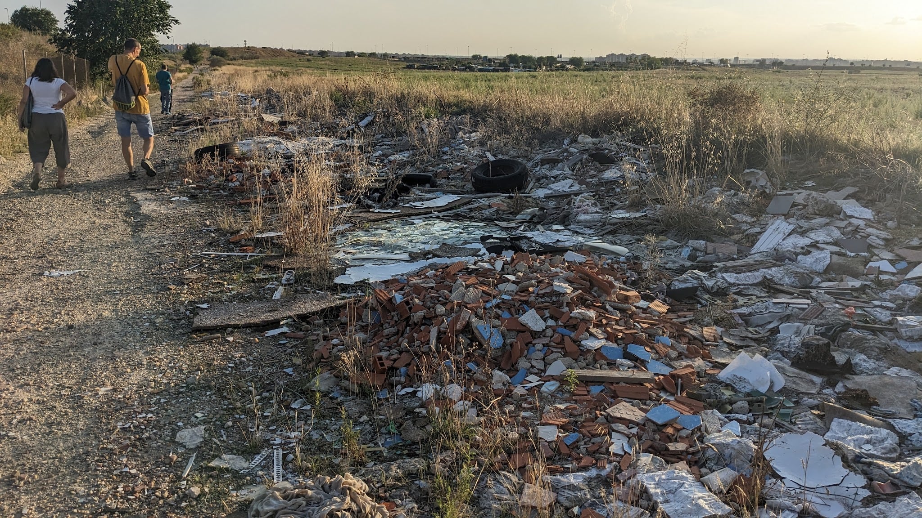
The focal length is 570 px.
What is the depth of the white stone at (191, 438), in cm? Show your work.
Opposite edges: (175, 440), (204, 434)
Actual size ≈ 16.4 cm
Size in pixels = √((204 − 175)² + (440 − 434)²) = 30 px
Distance = focal length × actual size / size in pixels = 570 × 16.4 / 30 = 311.6 cm
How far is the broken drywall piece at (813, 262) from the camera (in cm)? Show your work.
Opposite edges: (796, 261), (830, 260)
Actual size ≈ 32.4 cm
Size in pixels = √((830 − 796)² + (261 − 260)²) = 34 px
Distance = focal length × actual size / size in pixels = 570 × 32.4 / 34 = 543.2 cm
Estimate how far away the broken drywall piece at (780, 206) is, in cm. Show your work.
Opposite edges: (766, 212), (795, 196)
Actual size ≈ 38.4 cm
Size in pixels = √((795 − 766)² + (212 − 196)²) = 33 px
Distance = focal length × actual size / size in pixels = 570 × 38.4 / 33 = 663.3 cm
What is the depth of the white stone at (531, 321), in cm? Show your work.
Opposite edges: (526, 311), (542, 331)
Actual size ≈ 17.5 cm
Size in pixels = √((542 − 526)² + (331 − 311)²) = 26 px
Distance = focal length × actual size / size in pixels = 570 × 17.5 / 26 = 383.7 cm
